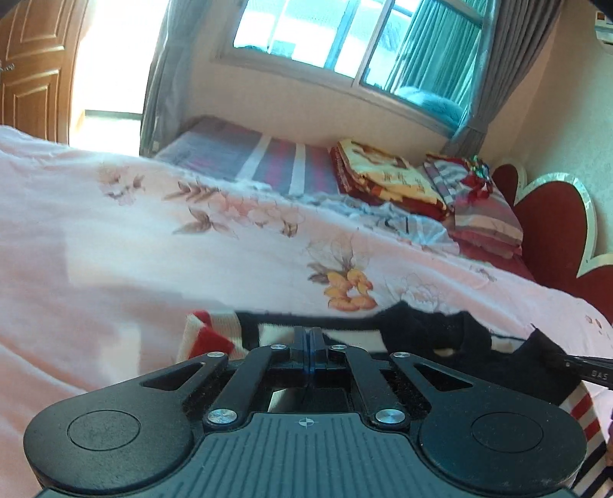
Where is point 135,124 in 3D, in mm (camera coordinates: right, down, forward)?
(-1786, -1468, 2336)

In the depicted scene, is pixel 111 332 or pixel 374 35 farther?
pixel 374 35

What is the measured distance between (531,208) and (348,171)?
1148mm

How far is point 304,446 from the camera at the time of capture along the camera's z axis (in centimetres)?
5.1

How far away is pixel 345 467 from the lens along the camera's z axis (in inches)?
1.76

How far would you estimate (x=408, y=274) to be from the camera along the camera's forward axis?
331mm

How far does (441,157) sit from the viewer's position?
1.455m

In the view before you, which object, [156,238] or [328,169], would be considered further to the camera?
[328,169]

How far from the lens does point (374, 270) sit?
316 mm

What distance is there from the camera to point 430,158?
59.90 inches

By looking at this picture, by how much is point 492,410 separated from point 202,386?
8.0cm

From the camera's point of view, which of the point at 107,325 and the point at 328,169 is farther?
the point at 328,169

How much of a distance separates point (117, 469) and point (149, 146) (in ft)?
5.975

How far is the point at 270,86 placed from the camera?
1.423m

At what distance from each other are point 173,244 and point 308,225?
15.5cm

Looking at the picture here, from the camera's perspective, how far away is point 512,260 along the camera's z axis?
1259mm

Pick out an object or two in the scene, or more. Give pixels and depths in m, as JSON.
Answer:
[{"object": "red heart-shaped headboard", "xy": [551, 233], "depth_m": 1.120}, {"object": "pink floral bedspread", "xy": [153, 245], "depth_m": 0.238}]

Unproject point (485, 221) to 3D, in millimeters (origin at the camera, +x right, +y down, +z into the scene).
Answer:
(830, -202, 1132)
